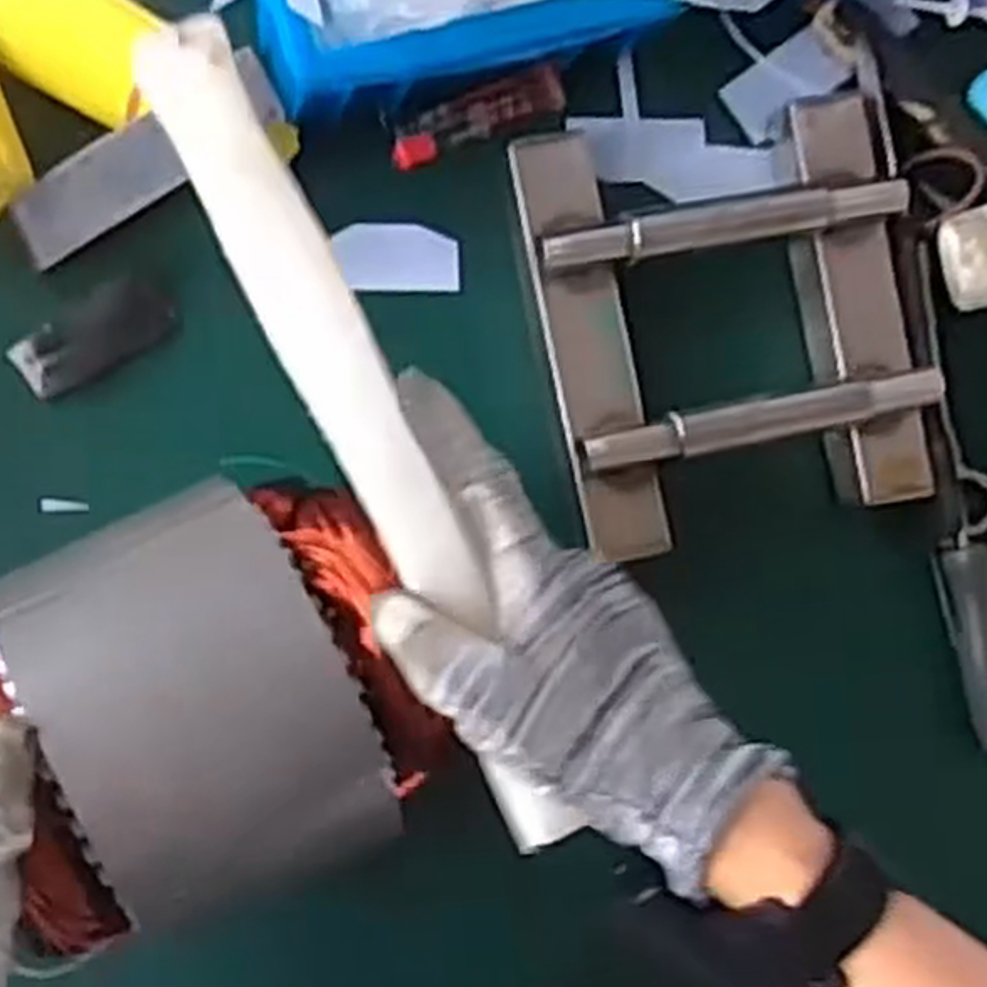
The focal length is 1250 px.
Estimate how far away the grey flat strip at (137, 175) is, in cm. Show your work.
Opposite edges: (19, 237), (277, 97)
Physical span ≈ 12.6 cm
Span in the image = sqrt((277 - 19)^2 + (237 - 97)^2) = 294 px
Distance from the camera = focal length * physical span / span in the image = 1250 * 12.6 / 294 = 53.6 cm
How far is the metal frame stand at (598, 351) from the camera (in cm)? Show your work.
Opposite edges: (578, 132), (654, 559)
Physical span ≈ 20.3 cm
Span in the image = sqrt((654 - 578)^2 + (559 - 132)^2) = 434 px
Distance from the camera = focal length * physical span / span in the image = 1250 * 20.3 / 434 = 58.5 cm
